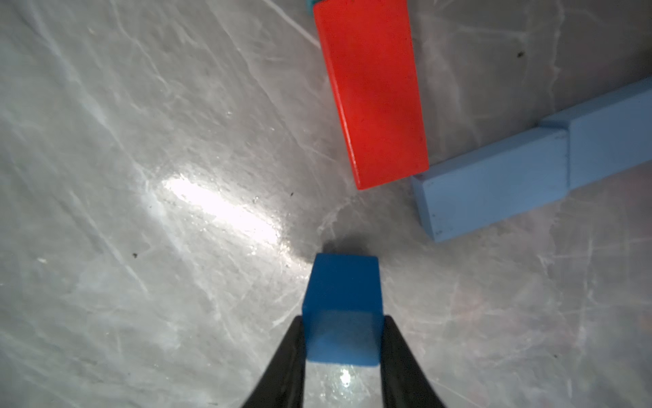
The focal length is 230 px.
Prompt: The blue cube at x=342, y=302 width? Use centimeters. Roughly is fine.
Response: about 3 centimetres

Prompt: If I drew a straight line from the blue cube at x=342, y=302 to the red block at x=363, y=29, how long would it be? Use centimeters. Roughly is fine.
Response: about 9 centimetres

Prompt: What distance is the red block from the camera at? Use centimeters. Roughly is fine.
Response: about 7 centimetres

